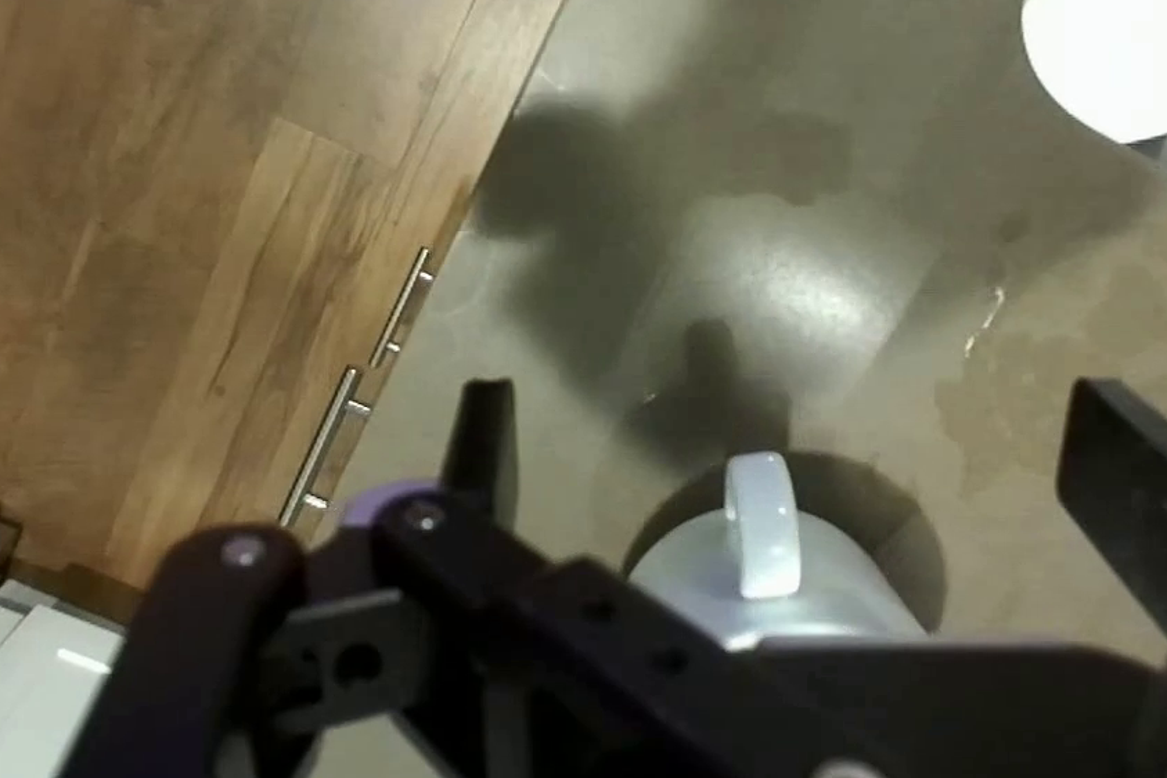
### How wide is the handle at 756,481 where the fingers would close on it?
15 mm

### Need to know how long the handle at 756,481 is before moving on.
32 mm

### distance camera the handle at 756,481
226 mm

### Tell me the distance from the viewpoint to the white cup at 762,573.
224 mm

